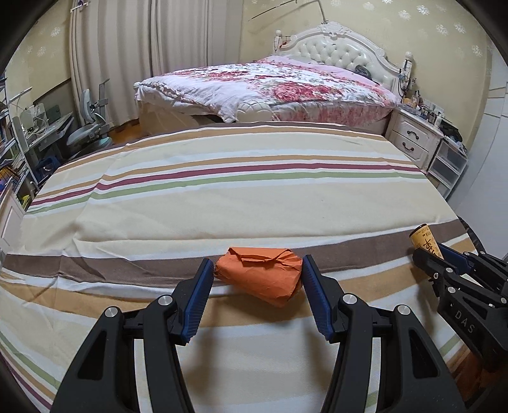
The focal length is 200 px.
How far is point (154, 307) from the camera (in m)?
0.07
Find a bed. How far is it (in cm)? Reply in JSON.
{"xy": [270, 86], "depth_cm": 54.5}
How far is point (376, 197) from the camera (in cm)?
20.7
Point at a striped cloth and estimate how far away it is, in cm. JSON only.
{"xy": [222, 203], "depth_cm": 19.0}
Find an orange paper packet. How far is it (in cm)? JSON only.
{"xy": [258, 276], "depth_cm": 10.9}
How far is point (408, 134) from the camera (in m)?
1.23
